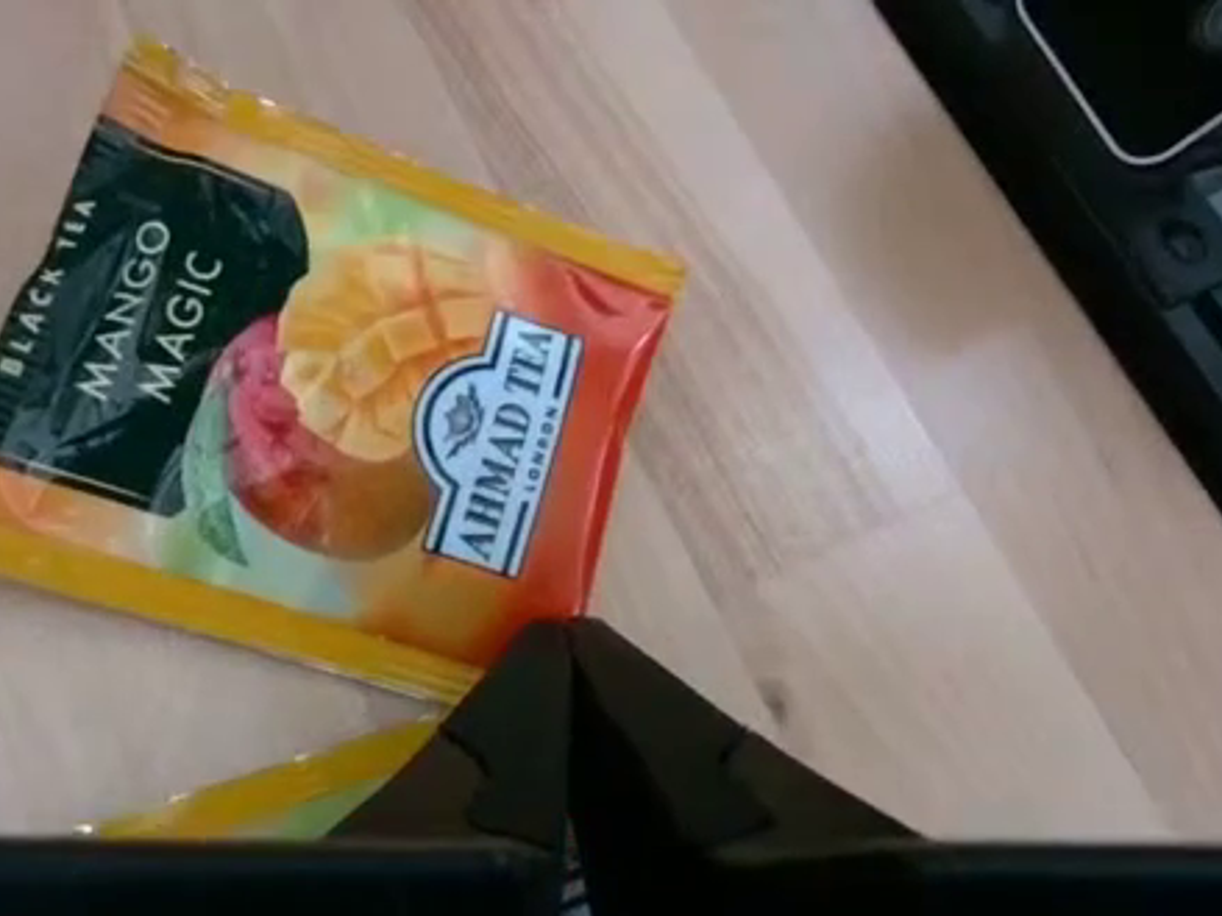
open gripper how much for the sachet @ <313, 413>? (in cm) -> I'd estimate 7.5 cm.
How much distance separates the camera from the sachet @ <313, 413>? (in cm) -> 11.0 cm.
